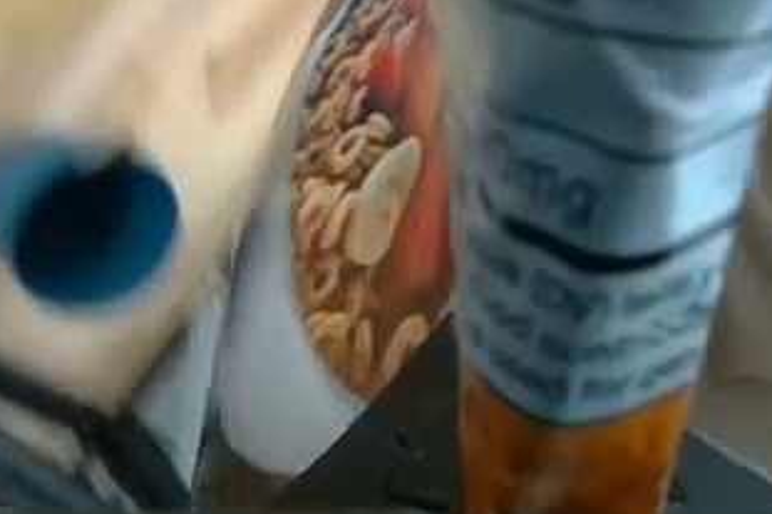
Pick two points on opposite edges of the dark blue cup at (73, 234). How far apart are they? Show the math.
Physical span ≈ 7.9 cm
Edges: (73, 140), (73, 314)
Span in the image = 314 − 140 = 174 px
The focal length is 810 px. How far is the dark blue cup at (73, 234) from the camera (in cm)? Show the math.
Depth = focal length × physical span ÷ span in the image = 810 × 7.9 ÷ 174 = 36.8 cm
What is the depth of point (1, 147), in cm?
41.3
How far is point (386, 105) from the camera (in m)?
0.12
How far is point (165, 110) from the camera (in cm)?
47.0
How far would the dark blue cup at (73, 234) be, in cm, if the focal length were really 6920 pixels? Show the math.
Depth = focal length × physical span ÷ span in the image = 6920 × 7.9 ÷ 174 = 314.2 cm
